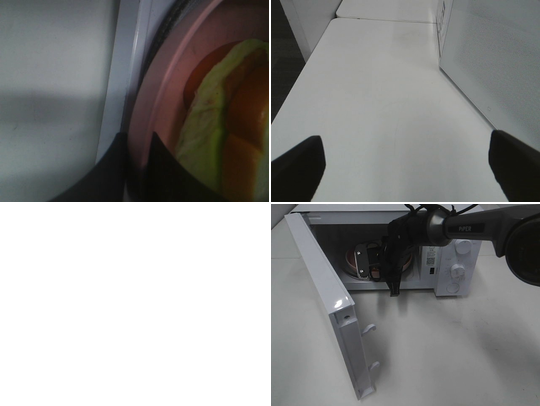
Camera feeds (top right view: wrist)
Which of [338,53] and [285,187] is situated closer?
[285,187]

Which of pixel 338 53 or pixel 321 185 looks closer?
pixel 321 185

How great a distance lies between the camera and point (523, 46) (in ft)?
1.077

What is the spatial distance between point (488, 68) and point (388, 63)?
0.754ft

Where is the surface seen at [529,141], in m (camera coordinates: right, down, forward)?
(0.176, 0.056, 0.373)

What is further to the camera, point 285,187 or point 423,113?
point 423,113

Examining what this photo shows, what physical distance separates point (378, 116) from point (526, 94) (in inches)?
9.25

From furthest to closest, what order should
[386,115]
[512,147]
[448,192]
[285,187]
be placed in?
[386,115] → [448,192] → [512,147] → [285,187]

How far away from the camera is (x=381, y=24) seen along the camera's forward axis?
667 mm

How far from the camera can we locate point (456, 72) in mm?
497

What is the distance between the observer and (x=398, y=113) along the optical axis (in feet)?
1.480

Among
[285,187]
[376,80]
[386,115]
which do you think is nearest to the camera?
[285,187]

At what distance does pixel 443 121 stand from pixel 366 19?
0.398 meters

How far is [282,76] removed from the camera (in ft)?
4.798

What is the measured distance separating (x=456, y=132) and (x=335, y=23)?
0.434 metres

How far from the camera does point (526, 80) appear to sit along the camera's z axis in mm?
341

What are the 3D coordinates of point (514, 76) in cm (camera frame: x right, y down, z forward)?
(14.9, -3.7, 35.8)

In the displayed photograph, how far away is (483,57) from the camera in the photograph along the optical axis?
0.409 metres

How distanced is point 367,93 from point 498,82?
0.235 metres

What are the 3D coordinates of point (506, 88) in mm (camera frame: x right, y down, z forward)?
(147, -21, 380)

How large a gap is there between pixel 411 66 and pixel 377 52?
9.0 cm

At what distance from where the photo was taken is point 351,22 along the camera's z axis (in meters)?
0.666

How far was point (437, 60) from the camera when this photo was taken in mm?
574
